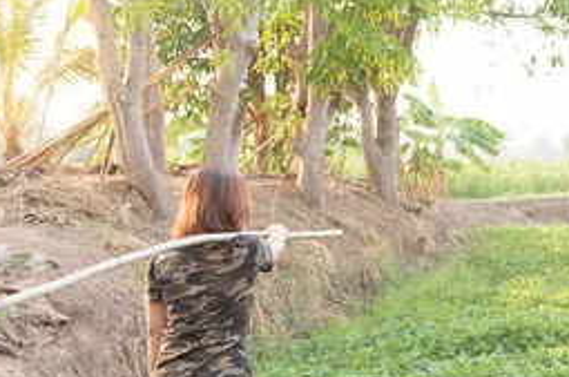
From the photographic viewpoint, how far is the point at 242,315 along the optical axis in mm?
4731

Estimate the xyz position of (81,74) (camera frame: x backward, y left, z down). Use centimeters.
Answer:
(-1622, 288, -162)

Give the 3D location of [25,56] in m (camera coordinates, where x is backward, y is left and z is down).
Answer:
(-16.29, 3.67, -1.87)

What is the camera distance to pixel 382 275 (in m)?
15.5

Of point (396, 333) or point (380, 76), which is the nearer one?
point (396, 333)

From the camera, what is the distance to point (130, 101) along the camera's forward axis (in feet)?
39.5

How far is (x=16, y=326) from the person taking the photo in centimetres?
872

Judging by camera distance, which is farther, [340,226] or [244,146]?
[244,146]

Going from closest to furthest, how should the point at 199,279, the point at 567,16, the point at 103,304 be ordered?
1. the point at 199,279
2. the point at 103,304
3. the point at 567,16

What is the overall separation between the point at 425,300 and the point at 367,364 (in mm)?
4021

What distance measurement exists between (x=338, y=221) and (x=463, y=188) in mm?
18014

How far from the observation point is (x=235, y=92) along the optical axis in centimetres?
1253

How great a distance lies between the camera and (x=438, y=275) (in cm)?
1621

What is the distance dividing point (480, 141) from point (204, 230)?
1959 centimetres

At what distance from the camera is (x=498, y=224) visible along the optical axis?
92.9 ft

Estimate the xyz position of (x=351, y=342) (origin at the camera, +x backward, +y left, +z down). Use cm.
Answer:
(-1069, -65, 150)

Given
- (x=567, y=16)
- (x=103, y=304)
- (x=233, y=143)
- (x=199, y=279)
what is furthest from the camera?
(x=567, y=16)

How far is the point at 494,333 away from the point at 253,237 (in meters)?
5.79

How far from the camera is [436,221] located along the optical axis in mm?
21460

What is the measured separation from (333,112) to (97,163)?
5.69 meters

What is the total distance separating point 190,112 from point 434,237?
487cm

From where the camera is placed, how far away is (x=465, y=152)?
24.0m

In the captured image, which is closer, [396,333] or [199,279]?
[199,279]
